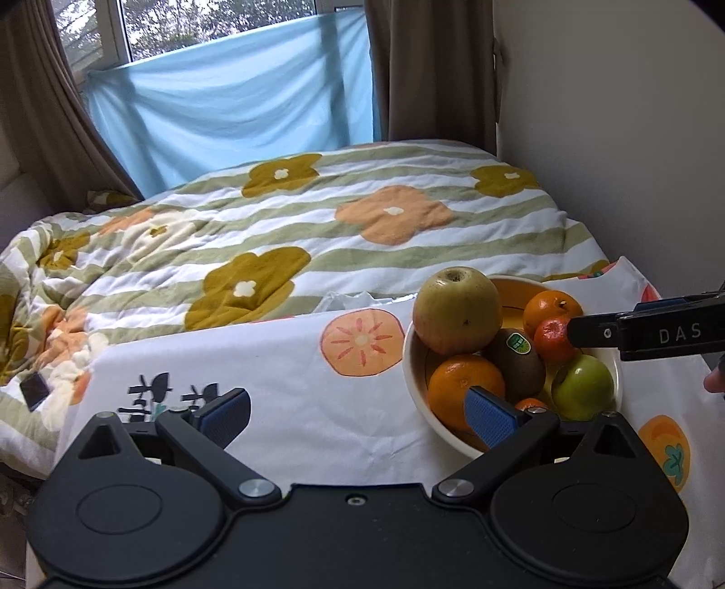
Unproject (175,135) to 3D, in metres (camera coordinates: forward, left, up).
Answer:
(1.221, 0.830, 0.817)

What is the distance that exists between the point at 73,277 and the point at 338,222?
33.54 inches

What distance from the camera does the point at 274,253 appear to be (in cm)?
75.1

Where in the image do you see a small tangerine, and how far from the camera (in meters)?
(554,339), 0.232 meters

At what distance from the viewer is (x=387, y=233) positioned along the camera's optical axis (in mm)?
766

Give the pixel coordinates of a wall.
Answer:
[612,136]

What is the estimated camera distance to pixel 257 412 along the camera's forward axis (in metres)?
0.284

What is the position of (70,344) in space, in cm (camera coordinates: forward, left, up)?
(64.3, 74.5, -7.8)

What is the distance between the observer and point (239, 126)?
50.16 inches

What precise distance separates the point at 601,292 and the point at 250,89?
1472 mm

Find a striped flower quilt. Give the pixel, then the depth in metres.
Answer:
[317, 227], 0.809 metres

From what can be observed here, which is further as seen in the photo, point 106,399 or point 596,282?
point 596,282

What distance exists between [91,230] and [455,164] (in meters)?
1.328

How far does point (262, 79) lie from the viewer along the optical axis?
115.1 cm

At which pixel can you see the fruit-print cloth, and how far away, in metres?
(281, 385), 0.301 metres

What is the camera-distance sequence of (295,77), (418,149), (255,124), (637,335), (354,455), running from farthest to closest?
(255,124) → (295,77) → (418,149) → (354,455) → (637,335)

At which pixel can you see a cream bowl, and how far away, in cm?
(410, 363), 26.2 cm

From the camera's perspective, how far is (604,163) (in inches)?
28.03

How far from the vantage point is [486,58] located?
3.252 ft

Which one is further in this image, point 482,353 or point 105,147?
point 105,147

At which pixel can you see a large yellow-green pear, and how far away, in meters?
(456, 311), 0.238 meters

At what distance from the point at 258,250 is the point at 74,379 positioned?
21.83 inches

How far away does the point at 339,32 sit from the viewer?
3.456ft
